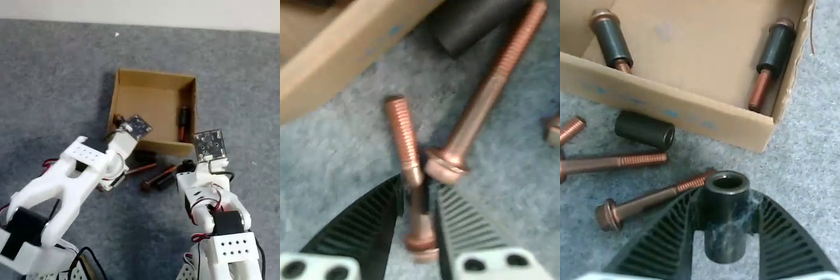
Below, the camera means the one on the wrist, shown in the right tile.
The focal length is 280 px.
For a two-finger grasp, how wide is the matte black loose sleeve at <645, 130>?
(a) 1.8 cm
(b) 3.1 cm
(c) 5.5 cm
(a)
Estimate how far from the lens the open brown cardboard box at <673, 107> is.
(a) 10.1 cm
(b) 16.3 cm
(b)
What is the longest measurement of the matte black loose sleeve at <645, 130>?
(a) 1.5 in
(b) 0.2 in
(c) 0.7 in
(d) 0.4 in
(a)
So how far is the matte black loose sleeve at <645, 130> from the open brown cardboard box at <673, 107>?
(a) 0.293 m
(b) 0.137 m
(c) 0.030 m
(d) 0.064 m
(c)
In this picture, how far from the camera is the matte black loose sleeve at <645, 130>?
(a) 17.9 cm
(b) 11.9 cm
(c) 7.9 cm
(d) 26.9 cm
(a)
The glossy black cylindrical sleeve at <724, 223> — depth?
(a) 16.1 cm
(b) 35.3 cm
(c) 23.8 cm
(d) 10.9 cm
(d)
